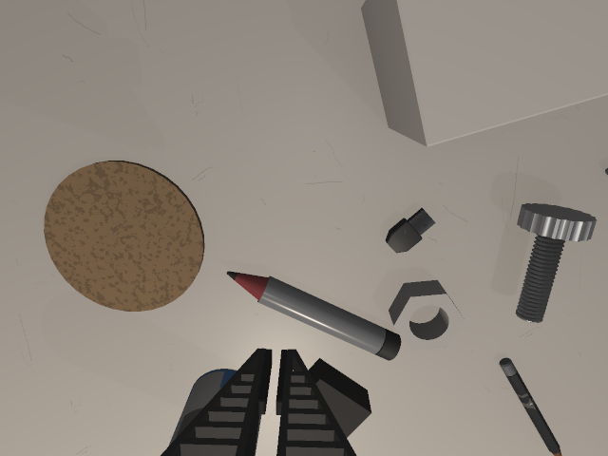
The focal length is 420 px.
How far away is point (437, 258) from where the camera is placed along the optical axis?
27.6cm

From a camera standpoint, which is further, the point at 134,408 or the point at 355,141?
the point at 134,408

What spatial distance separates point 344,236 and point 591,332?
183 millimetres

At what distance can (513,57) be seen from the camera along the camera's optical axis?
0.154 metres

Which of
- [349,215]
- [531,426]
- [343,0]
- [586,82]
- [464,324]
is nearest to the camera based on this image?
[586,82]

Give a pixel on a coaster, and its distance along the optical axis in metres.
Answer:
[123, 236], 0.271 metres

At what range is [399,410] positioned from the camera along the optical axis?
1.028 feet

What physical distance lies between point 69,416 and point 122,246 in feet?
0.497

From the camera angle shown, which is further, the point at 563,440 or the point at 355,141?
the point at 563,440

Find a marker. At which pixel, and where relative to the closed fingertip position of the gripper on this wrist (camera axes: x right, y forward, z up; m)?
[320, 314], offset (0.021, 0.110, -0.007)

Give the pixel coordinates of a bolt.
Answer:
(547,252)

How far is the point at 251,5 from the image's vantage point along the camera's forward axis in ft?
0.761

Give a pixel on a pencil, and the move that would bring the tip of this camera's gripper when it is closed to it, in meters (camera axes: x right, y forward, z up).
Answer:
(530, 406), offset (0.170, 0.140, -0.078)

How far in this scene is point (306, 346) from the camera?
0.298 m

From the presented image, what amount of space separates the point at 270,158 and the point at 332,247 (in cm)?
6.9

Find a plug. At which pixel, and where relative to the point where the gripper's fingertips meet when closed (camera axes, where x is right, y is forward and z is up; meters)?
(408, 231), offset (0.075, 0.100, 0.046)

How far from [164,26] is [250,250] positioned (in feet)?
0.458

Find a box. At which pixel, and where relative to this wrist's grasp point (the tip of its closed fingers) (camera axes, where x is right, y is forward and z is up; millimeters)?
[484,61], offset (76, -6, 109)

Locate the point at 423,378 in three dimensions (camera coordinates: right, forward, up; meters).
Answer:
(0.085, 0.304, -0.108)

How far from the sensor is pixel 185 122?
9.92 inches

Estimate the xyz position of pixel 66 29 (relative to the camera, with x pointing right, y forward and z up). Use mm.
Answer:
(-133, 238, 111)

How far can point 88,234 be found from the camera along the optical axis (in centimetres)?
27.1

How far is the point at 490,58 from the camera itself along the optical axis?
15.4cm
